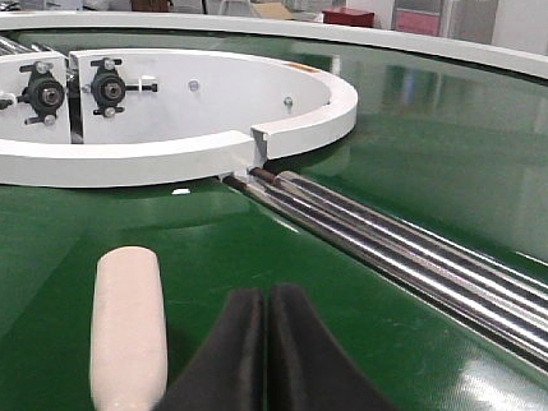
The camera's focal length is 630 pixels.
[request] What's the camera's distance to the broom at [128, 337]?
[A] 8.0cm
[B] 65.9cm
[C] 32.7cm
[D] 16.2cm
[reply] [C] 32.7cm
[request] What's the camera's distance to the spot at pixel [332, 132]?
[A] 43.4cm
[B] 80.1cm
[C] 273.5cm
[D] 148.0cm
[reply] [B] 80.1cm
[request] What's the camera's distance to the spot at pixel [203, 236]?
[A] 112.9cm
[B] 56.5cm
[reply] [B] 56.5cm
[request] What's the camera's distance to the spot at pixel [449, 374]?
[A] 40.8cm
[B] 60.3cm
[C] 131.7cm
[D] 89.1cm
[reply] [A] 40.8cm
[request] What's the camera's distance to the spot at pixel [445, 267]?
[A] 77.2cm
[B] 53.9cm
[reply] [B] 53.9cm
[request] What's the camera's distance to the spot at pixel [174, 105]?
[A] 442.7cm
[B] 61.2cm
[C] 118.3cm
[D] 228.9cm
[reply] [C] 118.3cm
